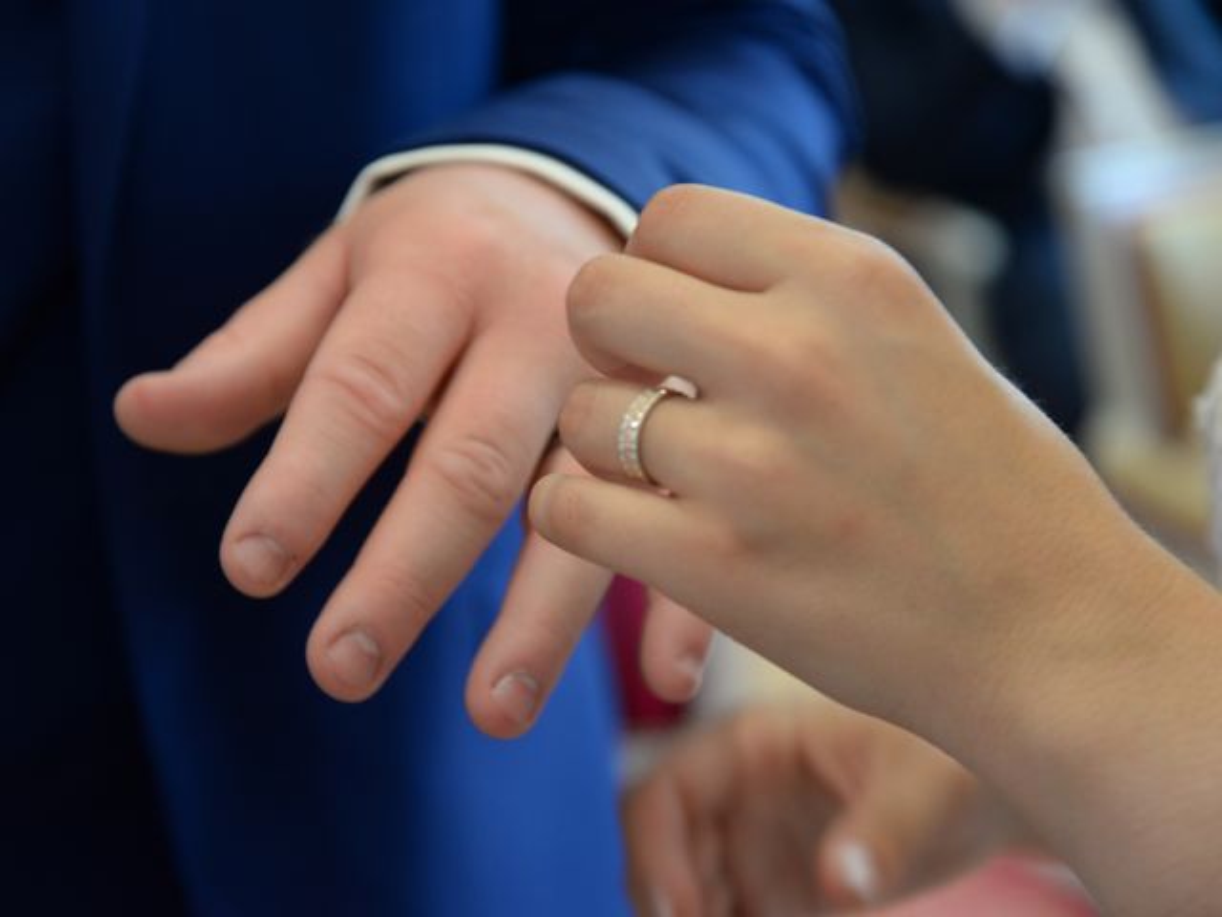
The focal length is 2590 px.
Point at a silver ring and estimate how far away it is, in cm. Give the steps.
Location: (636, 428)
Edge pixels: (627, 476), (650, 388)
Span in the image = √((650 - 627)² + (476 - 388)²) = 91 px
True span ≈ 1.8 cm
Depth = focal length · true span / span in the image = 2590 · 1.8 / 91 = 51.2 cm
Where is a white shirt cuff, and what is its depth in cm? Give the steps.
Location: (495, 159)
Edge pixels: (365, 167), (632, 209)
Span in the image = √((632 - 365)² + (209 - 167)²) = 270 px
True span ≈ 6.4 cm
Depth = focal length · true span / span in the image = 2590 · 6.4 / 270 = 61.4 cm
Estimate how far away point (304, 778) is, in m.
0.641
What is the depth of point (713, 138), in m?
0.653
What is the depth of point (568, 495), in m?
0.526
